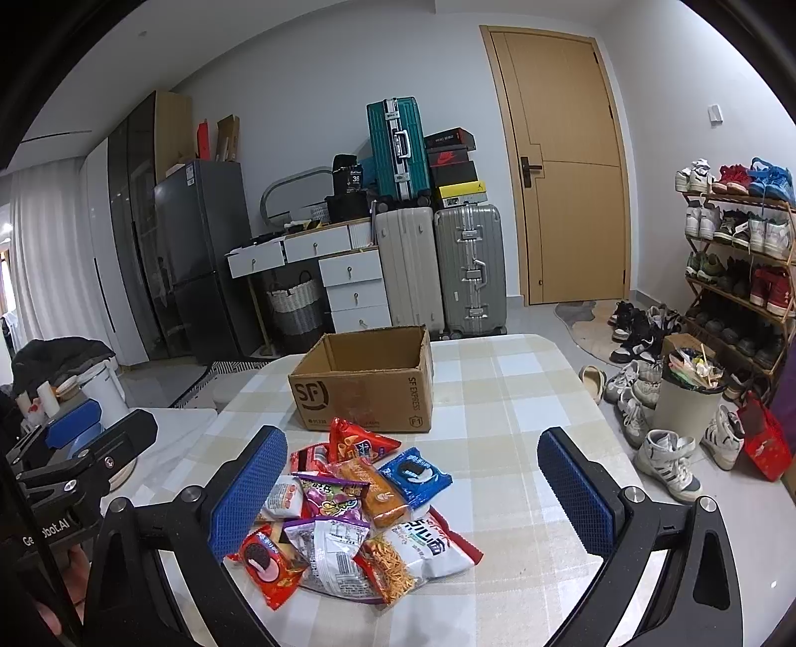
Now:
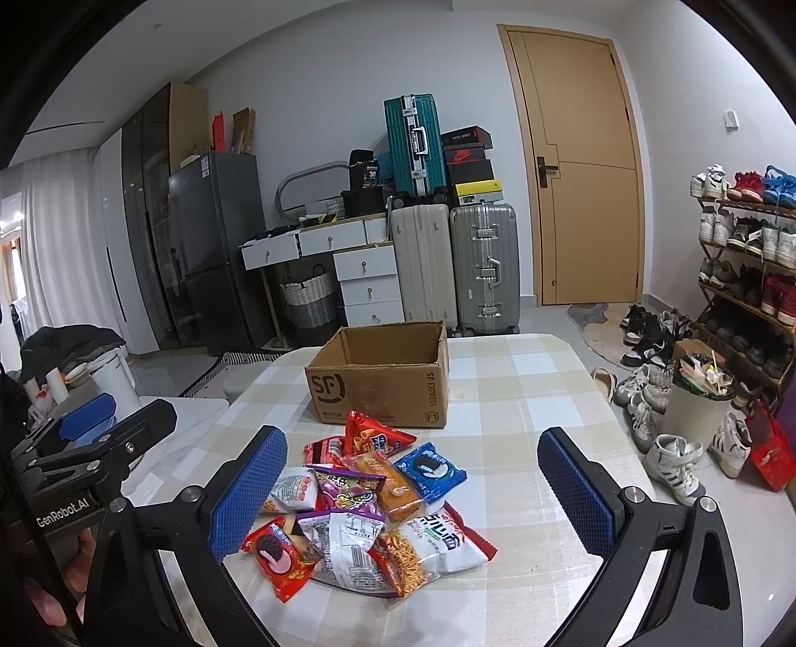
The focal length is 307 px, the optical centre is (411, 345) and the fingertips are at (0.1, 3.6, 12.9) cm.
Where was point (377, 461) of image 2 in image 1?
[362, 467]
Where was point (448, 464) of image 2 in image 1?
[432, 468]
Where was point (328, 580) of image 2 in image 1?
[315, 587]
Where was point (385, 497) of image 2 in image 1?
[370, 504]
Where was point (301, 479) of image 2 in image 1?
[286, 487]
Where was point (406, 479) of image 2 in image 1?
[391, 484]
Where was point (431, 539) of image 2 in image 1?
[416, 544]
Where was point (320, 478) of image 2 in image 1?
[304, 485]
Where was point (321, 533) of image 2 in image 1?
[306, 541]
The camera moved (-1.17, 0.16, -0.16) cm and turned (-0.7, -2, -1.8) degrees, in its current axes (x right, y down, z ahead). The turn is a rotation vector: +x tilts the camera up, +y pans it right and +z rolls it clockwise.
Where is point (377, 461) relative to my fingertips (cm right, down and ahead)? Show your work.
In image 1: (362, 467)
Lens distortion: small
With the camera's turn undone = (362, 467) rotated by (0.7, 2, 1.8) degrees = (369, 461)
Shift in x = 369 - 377 = -8 px, too small to triangulate
Depth by eye: about 36.4 cm
Right of the camera: about -4.3 cm
Down from the camera: about 14.5 cm
From the fingertips = (right, down, depth) - fingertips = (-4.3, 14.5, 36.4) - (0.1, 3.6, 12.9) = (-4.4, 10.9, 23.5) cm
If I closed now, would that point be between the fingertips? no
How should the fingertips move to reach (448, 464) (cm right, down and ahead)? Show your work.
In image 1: (432, 468)
Lens distortion: small
With the camera's turn undone = (432, 468) rotated by (0.7, 2, 1.8) degrees = (439, 465)
Shift in x = 439 - 448 = -9 px, too small to triangulate
Depth by eye: about 36.0 cm
Right of the camera: about 4.6 cm
Down from the camera: about 14.7 cm
From the fingertips = (right, down, depth) - fingertips = (4.6, 14.7, 36.0) - (0.1, 3.6, 12.9) = (4.5, 11.1, 23.1) cm
If I closed now, would that point be between the fingertips? no
